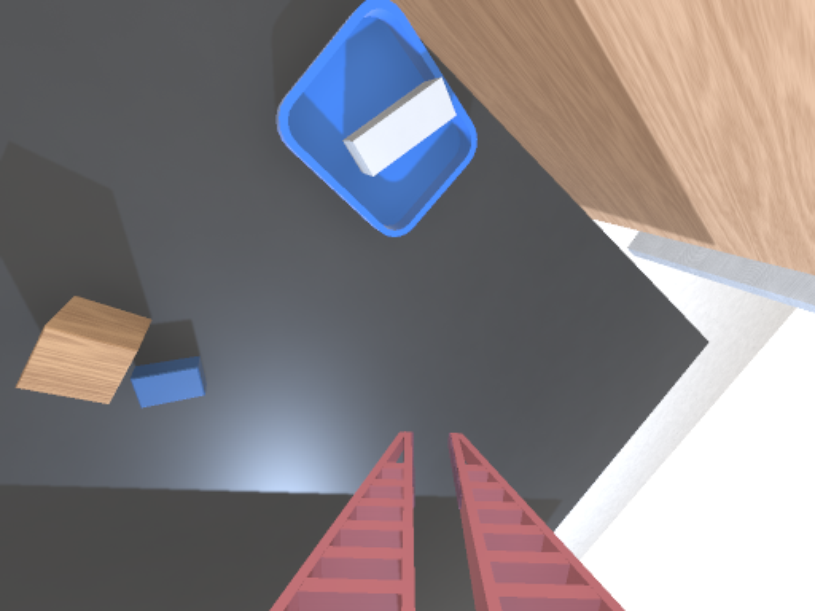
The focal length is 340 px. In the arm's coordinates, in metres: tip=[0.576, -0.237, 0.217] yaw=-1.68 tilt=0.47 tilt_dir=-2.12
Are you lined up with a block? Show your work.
Block: pixel (400, 126)
Where the gripper would land: (316, 253)
Error right in the picture ~ 0.062 m
Error up in the picture ~ 0.096 m
Picture right, in the arm's axes = (cos(yaw), sin(yaw)) = (cos(-1.68), sin(-1.68)) = (-0.109, -0.994)
Picture up, in the arm's axes = (-sin(yaw), cos(yaw)) = (0.994, -0.109)
Move = error right * picture right + error up * picture up = 0.062 * (-0.109, -0.994) + 0.096 * (0.994, -0.109) = (0.089, -0.072) m
New position = tip + move = (0.576, -0.237) + (0.089, -0.072) = (0.665, -0.309) m
Distance to move = sqrt(0.089**2 + (-0.072)**2) = 0.114 m
Lined up (within 0.02 m)? 0.114 >= 0.02, so no
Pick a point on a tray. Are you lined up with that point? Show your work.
Tray: pixel (358, 99)
Where the gripper would land: (316, 253)
Error right in the picture ~ 0.041 m
Error up in the picture ~ 0.113 m
Picture right, in the arm's axes = (cos(yaw), sin(yaw)) = (cos(-1.68), sin(-1.68)) = (-0.109, -0.994)
Picture up, in the arm's axes = (-sin(yaw), cos(yaw)) = (0.994, -0.109)
Move = error right * picture right + error up * picture up = 0.041 * (-0.109, -0.994) + 0.113 * (0.994, -0.109) = (0.108, -0.053) m
New position = tip + move = (0.576, -0.237) + (0.108, -0.053) = (0.684, -0.290) m
Distance to move = sqrt(0.108**2 + (-0.053)**2) = 0.120 m
Lined up (within 0.02 m)? 0.120 >= 0.02, so no
